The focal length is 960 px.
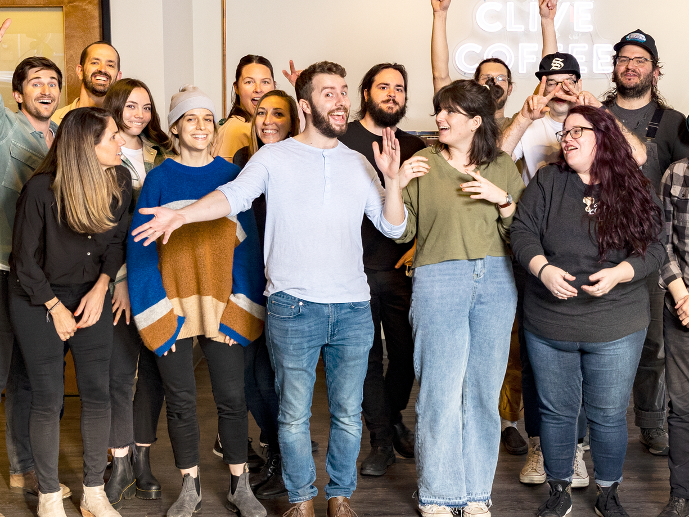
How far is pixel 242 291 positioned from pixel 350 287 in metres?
0.47

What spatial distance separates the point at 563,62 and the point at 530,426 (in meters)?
1.59

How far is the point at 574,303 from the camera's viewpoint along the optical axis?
3.53m

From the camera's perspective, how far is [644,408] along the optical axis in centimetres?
458

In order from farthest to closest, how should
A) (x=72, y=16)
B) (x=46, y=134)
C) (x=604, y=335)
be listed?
(x=72, y=16)
(x=46, y=134)
(x=604, y=335)

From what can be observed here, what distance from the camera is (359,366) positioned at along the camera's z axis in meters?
3.70

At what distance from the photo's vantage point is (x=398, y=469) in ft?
14.7

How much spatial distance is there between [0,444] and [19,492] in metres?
0.65

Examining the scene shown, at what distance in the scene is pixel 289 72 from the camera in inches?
233

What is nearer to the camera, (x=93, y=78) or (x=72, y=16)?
(x=93, y=78)

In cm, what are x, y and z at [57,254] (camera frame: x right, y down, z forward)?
(-106, -2, 367)

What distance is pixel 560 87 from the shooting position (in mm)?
3901

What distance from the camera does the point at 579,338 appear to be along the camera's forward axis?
353 cm

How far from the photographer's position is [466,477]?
388 centimetres

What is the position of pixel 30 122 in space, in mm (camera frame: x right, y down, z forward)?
(-1301, -568, 4109)

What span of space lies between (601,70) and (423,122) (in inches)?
47.3

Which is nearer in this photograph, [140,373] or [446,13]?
[140,373]

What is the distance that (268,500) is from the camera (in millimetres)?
4179

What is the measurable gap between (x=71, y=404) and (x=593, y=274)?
3.37 m

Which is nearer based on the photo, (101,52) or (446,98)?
(446,98)

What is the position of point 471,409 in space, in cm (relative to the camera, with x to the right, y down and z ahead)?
(50, 59, 377)

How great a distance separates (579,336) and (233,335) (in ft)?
4.35

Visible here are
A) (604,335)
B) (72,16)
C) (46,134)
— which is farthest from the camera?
(72,16)
